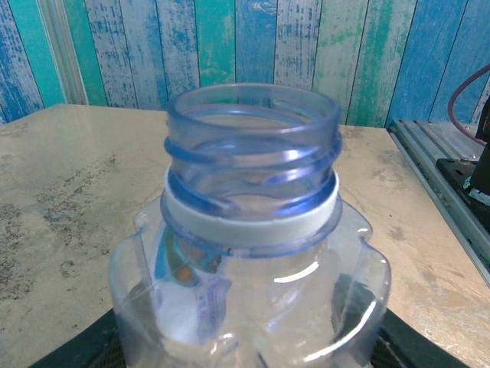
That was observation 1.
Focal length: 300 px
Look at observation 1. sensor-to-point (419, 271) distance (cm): 26
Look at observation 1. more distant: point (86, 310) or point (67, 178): point (67, 178)
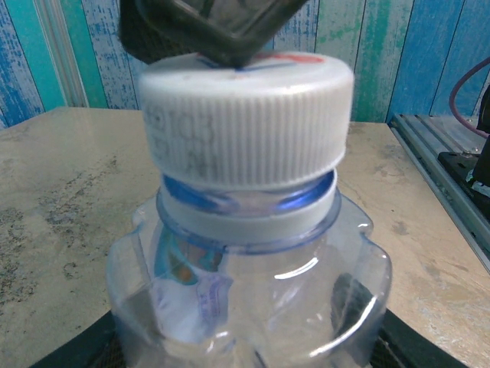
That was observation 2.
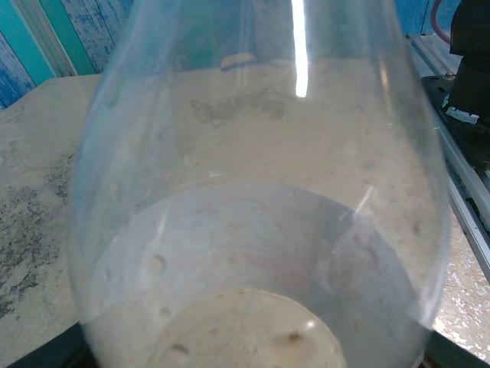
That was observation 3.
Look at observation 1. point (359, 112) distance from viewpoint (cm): 63
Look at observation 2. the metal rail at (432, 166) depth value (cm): 42
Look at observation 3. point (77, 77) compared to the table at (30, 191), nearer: table at (30, 191)
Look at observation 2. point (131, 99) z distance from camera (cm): 71
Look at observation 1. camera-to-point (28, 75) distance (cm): 61
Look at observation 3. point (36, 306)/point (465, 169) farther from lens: point (465, 169)
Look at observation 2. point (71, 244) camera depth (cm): 28
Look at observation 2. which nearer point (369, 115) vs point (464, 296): point (464, 296)
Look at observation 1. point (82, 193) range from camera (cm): 36
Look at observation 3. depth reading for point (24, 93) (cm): 64
